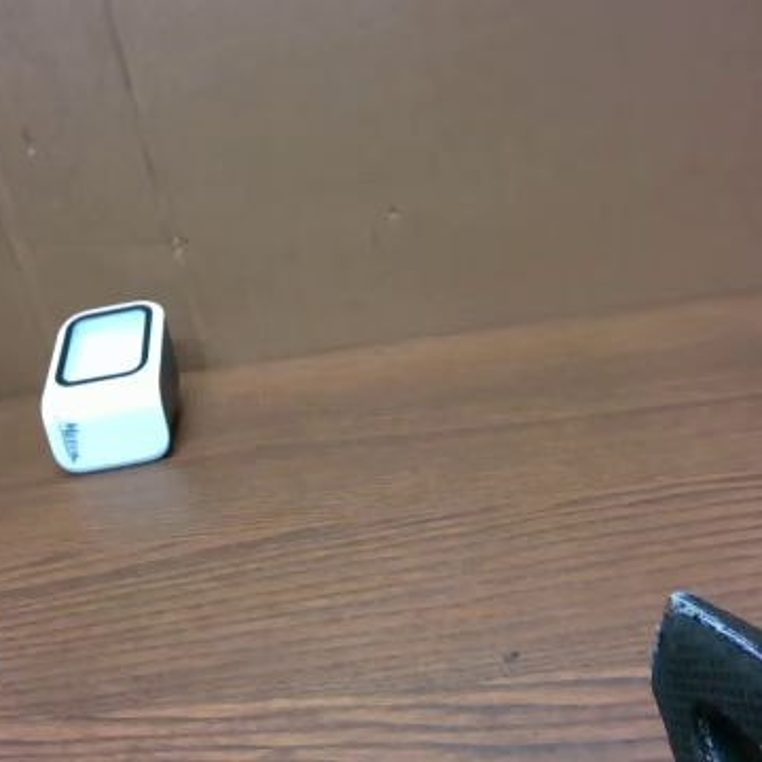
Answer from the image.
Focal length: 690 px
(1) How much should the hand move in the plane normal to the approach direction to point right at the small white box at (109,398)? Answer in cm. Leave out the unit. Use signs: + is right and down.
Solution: -15.2, 14.7
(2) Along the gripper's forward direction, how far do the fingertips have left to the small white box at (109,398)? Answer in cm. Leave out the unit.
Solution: 36.8
